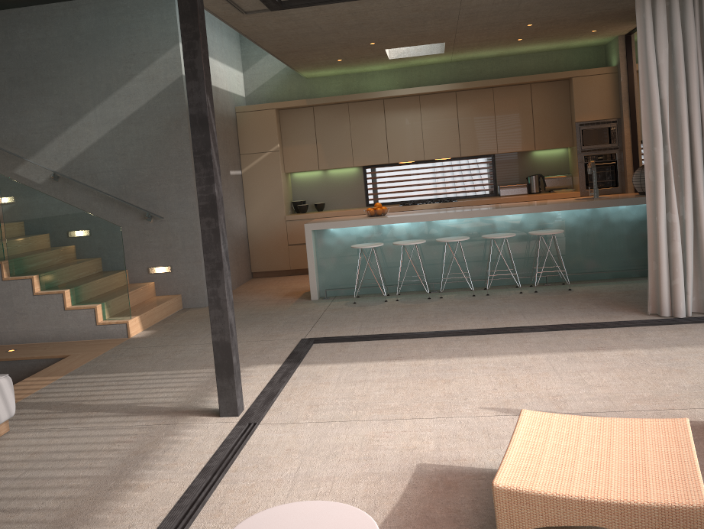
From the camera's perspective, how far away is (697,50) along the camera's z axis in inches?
215

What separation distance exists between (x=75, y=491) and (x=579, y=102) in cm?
808

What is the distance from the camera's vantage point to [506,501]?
2.52 meters

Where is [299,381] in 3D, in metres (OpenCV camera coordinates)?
(-0.38, 0.84, 4.95)

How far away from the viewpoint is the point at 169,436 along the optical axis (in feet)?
13.2

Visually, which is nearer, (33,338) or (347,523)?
(347,523)

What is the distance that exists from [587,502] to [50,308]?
5.90 metres

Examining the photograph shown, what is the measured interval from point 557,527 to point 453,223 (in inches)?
208

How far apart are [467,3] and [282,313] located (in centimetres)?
370

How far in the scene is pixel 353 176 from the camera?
34.0 ft

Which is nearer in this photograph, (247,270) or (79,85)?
(79,85)

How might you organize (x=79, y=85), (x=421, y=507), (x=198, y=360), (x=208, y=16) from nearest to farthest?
(x=421, y=507), (x=198, y=360), (x=79, y=85), (x=208, y=16)

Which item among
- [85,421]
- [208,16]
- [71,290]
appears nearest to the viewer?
[85,421]

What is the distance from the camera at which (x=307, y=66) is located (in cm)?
912

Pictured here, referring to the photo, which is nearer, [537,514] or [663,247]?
[537,514]

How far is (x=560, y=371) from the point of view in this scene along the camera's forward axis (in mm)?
4669

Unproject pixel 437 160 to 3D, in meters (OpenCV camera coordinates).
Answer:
(1.30, -1.60, 10.28)

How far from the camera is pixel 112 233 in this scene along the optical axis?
265 inches

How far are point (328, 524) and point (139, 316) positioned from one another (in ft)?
17.4

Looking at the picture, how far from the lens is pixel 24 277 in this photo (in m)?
6.82

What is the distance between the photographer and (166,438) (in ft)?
13.1

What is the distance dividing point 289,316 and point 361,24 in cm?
312

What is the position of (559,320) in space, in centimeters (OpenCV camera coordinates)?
(181, 48, 598)
